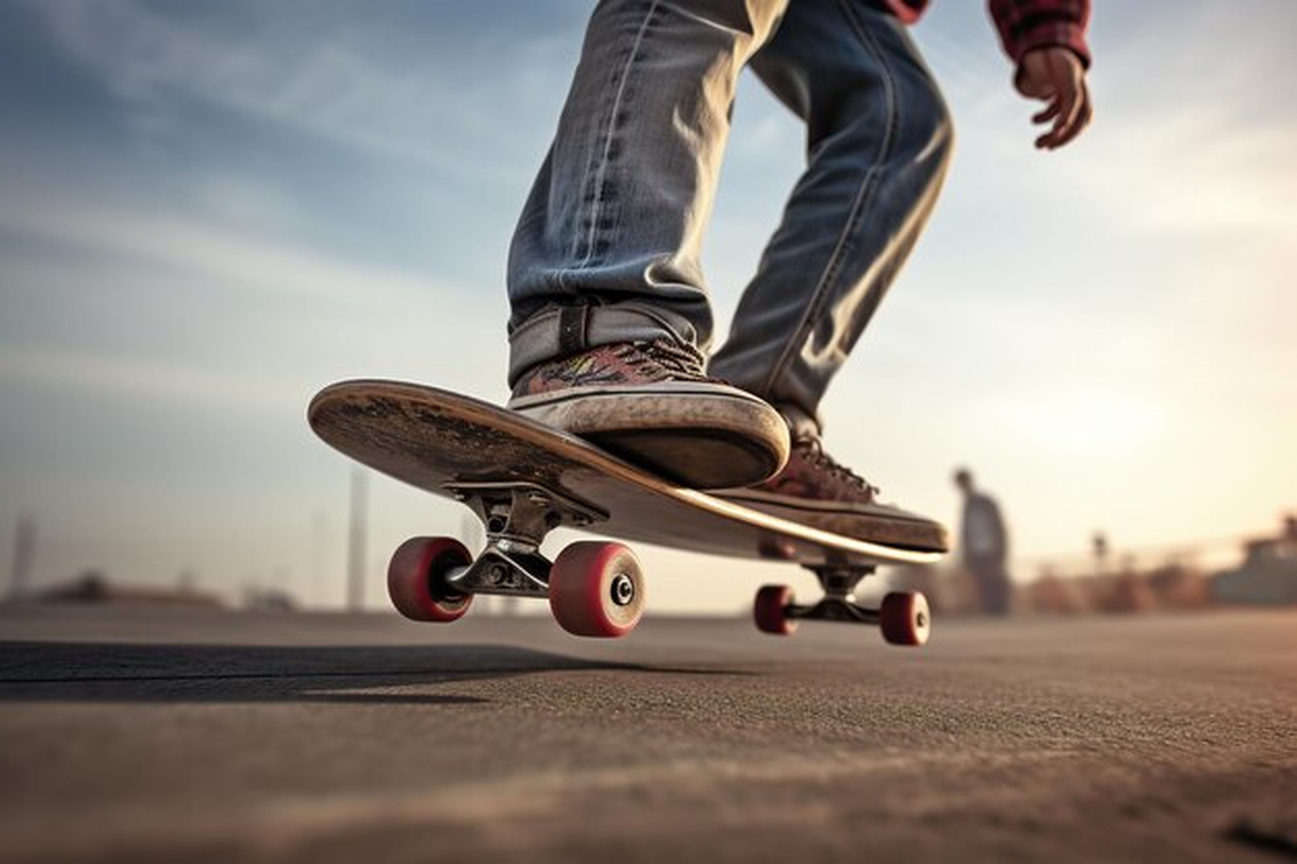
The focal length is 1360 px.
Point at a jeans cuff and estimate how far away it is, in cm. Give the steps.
Position in the image: (589, 332)
Opposite edges: (510, 344), (690, 324)
Size in pixels = √((690 - 510)² + (344 - 324)²) = 181 px
Actual size ≈ 13.5 cm
Depth = focal length · actual size / size in pixels = 1360 · 13.5 / 181 = 101.4 cm
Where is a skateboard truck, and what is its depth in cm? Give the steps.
Position in the image: (844, 608)
Opposite edges: (757, 599), (931, 616)
Size in pixels = √((931 - 757)² + (616 - 599)²) = 175 px
Actual size ≈ 19.0 cm
Depth = focal length · actual size / size in pixels = 1360 · 19.0 / 175 = 147.7 cm
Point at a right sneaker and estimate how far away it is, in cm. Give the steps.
Position in the image: (659, 413)
Opposite edges: (525, 373), (788, 450)
Size in pixels = √((788 - 525)² + (450 - 373)²) = 274 px
Actual size ≈ 19.7 cm
Depth = focal length · actual size / size in pixels = 1360 · 19.7 / 274 = 97.8 cm
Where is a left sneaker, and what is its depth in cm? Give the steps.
Position in the image: (838, 502)
Opposite edges: (717, 492), (949, 541)
Size in pixels = √((949 - 717)² + (541 - 492)²) = 237 px
Actual size ≈ 22.2 cm
Depth = focal length · actual size / size in pixels = 1360 · 22.2 / 237 = 127.4 cm
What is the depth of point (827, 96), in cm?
135.8
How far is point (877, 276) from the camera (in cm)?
131.8
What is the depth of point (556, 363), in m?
1.017
